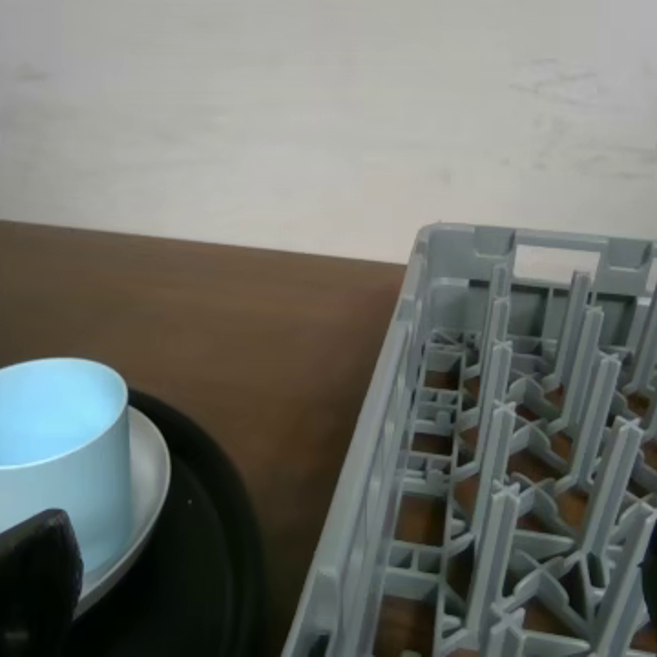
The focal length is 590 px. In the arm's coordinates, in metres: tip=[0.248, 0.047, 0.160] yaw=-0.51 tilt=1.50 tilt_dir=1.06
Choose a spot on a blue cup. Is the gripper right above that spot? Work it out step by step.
Blue cup: at (31, 426)
Where the gripper would land: below the picture
Offset right in the picture ≈ -0.159 m
Offset up in the picture ≈ 0.164 m
Picture right, in the arm's axes = (cos(yaw), sin(yaw)) = (cos(-0.51), sin(-0.51)) = (0.873, -0.488)
Picture up, in the arm's axes = (-sin(yaw), cos(yaw)) = (0.488, 0.873)
Move = offset right × picture right + offset up × picture up = -0.159 × (0.873, -0.488) + 0.164 × (0.488, 0.873) = (-0.059, 0.221) m
Target = tip + move = (0.248, 0.047) + (-0.059, 0.221) = (0.189, 0.268) m
Length of the move = √((-0.059)² + 0.221²) = 0.229 m
Lined up (within 0.02 m)? 0.229 ≥ 0.02, so no
